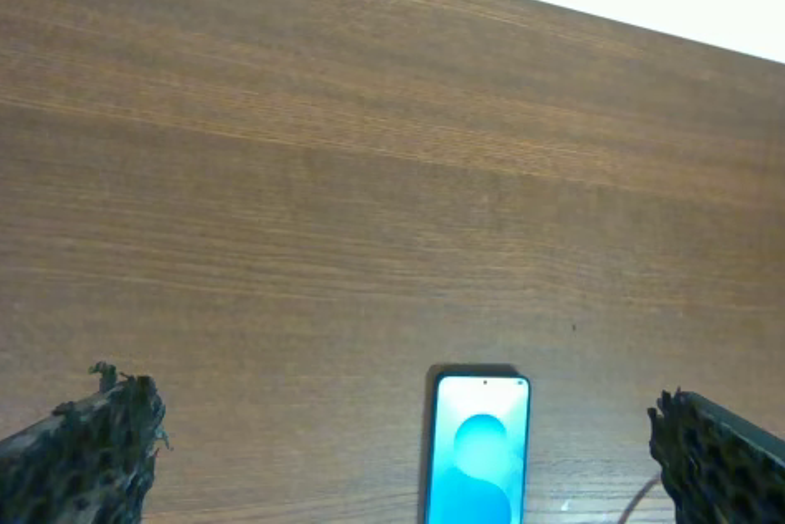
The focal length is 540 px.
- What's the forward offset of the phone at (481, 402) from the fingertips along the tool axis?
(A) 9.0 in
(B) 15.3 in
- A
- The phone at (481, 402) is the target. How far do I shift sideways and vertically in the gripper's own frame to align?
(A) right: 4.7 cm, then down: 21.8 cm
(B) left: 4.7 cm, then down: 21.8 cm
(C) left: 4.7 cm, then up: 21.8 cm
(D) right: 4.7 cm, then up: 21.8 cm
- A
